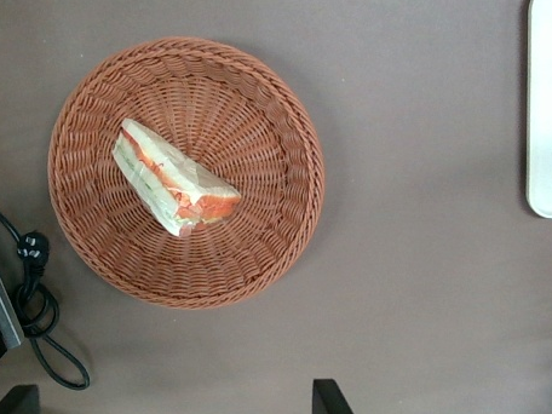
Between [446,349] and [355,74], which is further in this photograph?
[446,349]

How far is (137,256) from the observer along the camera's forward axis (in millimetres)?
547

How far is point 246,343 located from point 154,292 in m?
0.152

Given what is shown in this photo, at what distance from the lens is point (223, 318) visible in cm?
59.9

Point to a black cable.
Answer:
(34, 298)

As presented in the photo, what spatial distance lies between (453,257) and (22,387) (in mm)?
545

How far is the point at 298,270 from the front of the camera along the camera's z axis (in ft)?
1.921

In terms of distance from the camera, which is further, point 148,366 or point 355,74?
point 148,366

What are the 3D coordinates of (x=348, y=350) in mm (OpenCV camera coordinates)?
(94, 189, 621)

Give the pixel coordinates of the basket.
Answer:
(264, 104)

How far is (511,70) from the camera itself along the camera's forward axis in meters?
0.534

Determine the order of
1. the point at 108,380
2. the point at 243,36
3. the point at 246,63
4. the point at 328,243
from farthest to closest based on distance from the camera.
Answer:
the point at 108,380
the point at 328,243
the point at 243,36
the point at 246,63

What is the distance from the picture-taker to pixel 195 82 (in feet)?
1.656

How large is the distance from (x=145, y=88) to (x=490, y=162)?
0.401m

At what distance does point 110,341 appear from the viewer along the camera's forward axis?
0.600 metres

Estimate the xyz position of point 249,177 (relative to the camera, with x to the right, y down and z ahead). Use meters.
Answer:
(-0.031, -0.034, 0.537)

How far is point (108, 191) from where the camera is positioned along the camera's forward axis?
0.533 m

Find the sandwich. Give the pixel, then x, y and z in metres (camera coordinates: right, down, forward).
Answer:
(173, 177), at (-0.097, -0.028, 0.440)

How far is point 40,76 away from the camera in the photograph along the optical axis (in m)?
0.506

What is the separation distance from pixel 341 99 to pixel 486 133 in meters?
0.170
